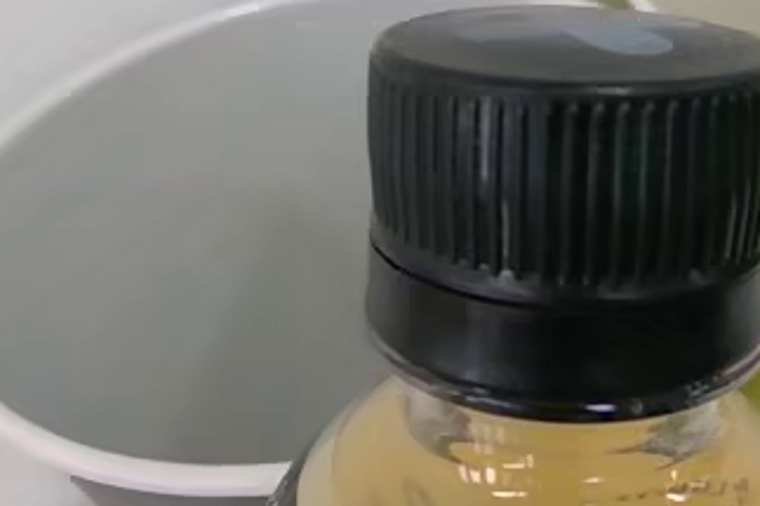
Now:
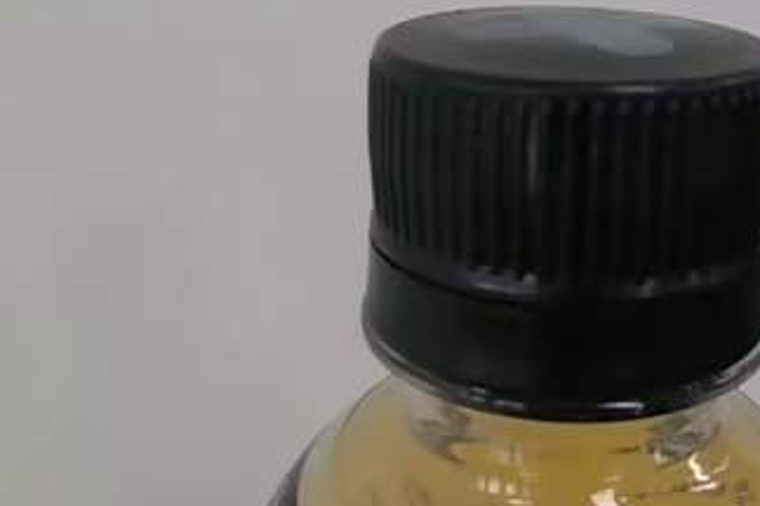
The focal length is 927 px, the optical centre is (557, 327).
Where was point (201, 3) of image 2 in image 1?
out of view
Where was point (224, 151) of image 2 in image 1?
out of view
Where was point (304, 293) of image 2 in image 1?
out of view
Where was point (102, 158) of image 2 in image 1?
out of view
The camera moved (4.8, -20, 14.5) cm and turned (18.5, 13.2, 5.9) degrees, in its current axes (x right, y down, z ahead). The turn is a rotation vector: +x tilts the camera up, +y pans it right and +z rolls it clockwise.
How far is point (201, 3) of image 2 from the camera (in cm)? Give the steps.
Match in image 1: out of view, so can't triangulate
Depth ≈ 22.3 cm
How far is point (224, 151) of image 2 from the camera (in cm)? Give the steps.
Match in image 1: out of view, so can't triangulate
Depth ≈ 23.5 cm
